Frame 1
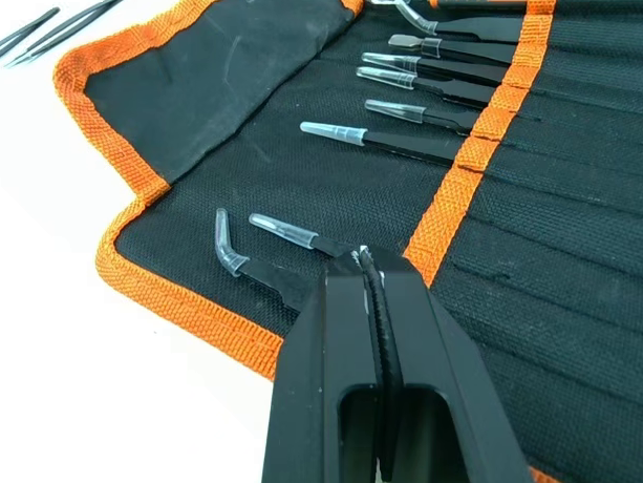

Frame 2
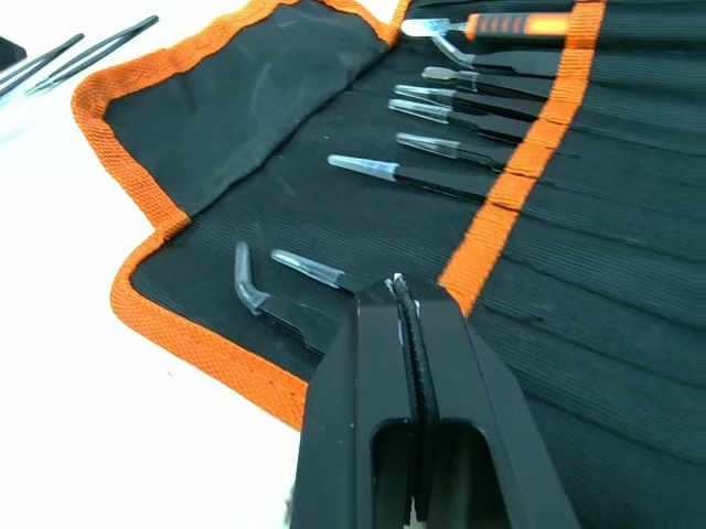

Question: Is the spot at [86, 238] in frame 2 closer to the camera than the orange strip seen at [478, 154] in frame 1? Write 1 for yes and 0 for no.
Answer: 0

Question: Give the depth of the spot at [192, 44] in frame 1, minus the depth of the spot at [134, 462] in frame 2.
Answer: 6.6 centimetres

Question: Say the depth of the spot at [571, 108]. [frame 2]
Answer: around 14.4 centimetres

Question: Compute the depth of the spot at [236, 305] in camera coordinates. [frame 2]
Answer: around 11.6 centimetres

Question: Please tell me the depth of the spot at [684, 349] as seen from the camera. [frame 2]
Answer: around 8.9 centimetres

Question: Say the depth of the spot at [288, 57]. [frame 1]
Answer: around 17.3 centimetres

